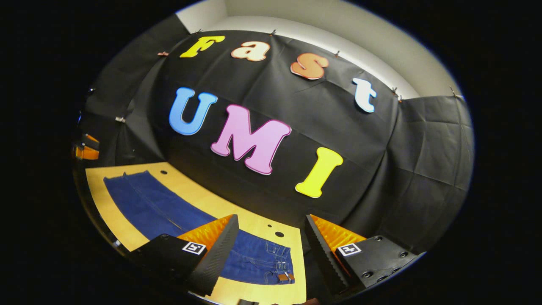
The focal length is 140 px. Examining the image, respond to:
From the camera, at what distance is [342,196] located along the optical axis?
703 millimetres

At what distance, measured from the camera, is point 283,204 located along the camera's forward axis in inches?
28.89

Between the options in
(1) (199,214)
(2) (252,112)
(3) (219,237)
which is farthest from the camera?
(2) (252,112)

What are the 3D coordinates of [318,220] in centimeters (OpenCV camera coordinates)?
(4.6, 7.3, 11.5)

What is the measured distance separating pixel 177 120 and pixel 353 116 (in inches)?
43.14

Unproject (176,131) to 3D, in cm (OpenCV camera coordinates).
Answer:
(-62.6, -18.5, 71.8)

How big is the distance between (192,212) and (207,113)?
61.7 cm

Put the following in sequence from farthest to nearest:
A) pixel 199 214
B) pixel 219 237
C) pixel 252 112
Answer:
pixel 252 112 → pixel 199 214 → pixel 219 237

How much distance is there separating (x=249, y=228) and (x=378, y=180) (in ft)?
2.764

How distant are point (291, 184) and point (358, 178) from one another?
0.418 meters

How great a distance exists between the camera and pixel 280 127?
26.62 inches

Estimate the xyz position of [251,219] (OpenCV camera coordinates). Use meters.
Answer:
(-0.112, 0.402, 0.670)

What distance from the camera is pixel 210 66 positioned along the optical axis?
0.636 meters

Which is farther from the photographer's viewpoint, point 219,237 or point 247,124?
point 247,124

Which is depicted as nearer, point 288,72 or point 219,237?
point 219,237

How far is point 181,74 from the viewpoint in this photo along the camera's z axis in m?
0.651

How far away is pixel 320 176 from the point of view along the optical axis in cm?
69.2

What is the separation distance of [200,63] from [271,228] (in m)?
1.297

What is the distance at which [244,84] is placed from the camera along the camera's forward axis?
0.666 m

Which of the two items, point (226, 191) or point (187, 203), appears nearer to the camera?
point (187, 203)

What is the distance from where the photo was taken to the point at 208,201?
65.4 centimetres

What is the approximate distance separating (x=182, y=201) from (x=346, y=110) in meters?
1.031

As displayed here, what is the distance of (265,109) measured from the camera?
678mm
